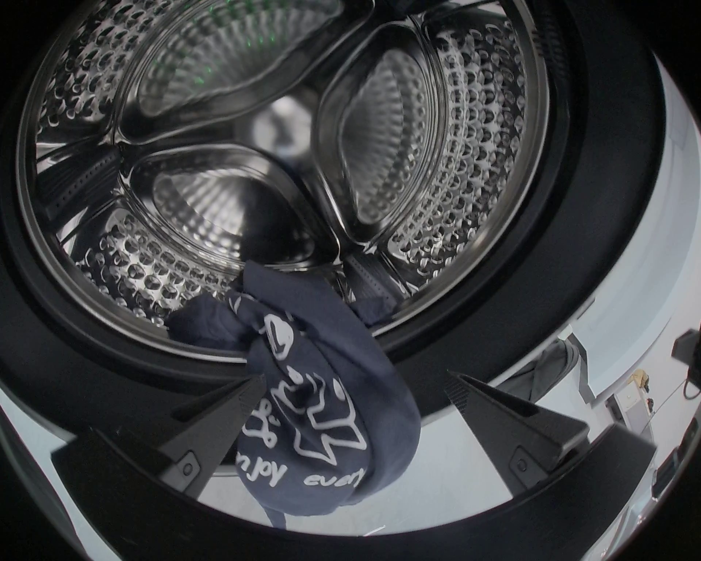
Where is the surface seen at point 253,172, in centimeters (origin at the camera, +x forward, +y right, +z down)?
(22.1, -13.2, -14.8)

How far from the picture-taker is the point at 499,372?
0.306ft

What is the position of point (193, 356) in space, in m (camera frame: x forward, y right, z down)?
(0.104, -0.110, 0.054)

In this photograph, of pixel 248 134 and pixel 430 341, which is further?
pixel 248 134

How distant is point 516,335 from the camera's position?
0.305 feet

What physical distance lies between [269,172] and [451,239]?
0.281m

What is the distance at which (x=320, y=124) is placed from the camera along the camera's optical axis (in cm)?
19.5

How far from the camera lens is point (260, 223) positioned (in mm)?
276

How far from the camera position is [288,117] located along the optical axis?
180 mm

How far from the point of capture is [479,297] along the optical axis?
0.120m

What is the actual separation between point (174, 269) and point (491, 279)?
0.369 metres

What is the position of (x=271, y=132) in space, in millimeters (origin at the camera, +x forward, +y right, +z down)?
(188, -98, -184)

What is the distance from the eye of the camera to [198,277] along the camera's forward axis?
242 millimetres

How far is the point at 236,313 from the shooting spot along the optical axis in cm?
12.7

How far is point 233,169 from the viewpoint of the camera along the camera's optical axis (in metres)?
0.210

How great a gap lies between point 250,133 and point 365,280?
256 millimetres

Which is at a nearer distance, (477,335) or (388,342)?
(477,335)

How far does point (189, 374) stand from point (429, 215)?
365 millimetres

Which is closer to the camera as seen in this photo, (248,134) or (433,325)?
(433,325)

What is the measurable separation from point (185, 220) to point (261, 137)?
0.556 ft

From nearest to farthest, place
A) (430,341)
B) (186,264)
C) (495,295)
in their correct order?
(495,295), (430,341), (186,264)

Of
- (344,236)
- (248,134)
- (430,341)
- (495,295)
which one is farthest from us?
(344,236)

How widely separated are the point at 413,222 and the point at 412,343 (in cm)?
24.9
